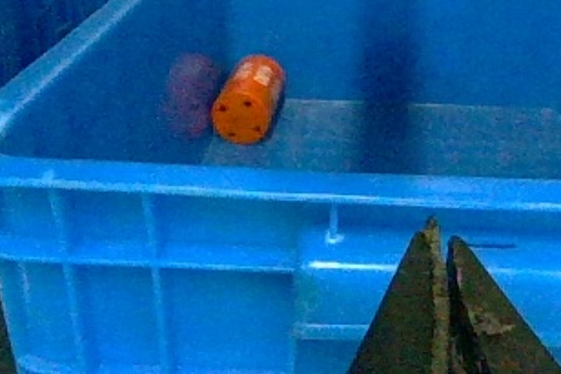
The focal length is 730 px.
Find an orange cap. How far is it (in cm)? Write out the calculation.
Location: (248, 101)
Edge pixels: (232, 142), (264, 56)
Size in the image = √((264 − 232)² + (142 − 56)²) = 92 px
True size ≈ 7.4 cm
Depth = focal length × true size ÷ size in the image = 730 × 7.4 ÷ 92 = 58.7 cm
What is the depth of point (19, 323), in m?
0.231
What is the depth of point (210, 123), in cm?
54.9
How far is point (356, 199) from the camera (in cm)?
19.8
